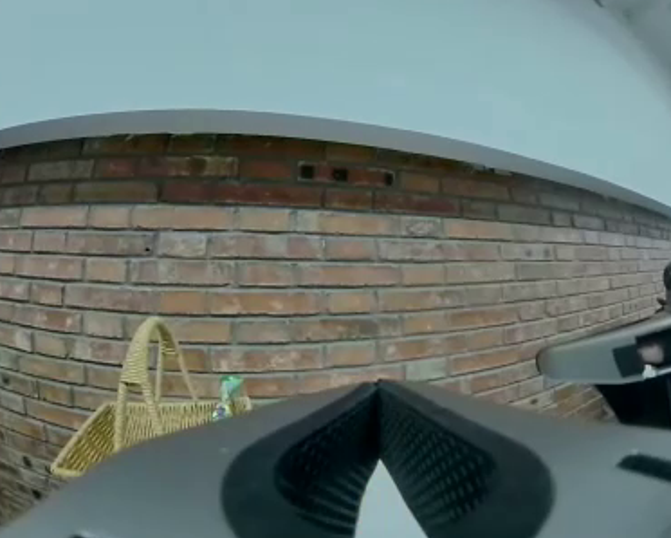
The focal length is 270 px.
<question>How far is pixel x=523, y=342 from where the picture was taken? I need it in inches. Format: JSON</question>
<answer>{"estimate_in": 26.4}</answer>
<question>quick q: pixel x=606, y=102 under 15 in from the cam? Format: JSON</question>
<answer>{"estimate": false}</answer>
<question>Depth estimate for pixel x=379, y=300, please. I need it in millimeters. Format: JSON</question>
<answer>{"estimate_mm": 610}</answer>
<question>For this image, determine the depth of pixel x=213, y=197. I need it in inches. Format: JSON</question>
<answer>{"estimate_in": 22.2}</answer>
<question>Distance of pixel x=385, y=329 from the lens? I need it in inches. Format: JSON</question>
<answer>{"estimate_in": 24.0}</answer>
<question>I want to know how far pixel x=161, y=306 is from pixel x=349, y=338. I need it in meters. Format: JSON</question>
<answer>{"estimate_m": 0.405}</answer>
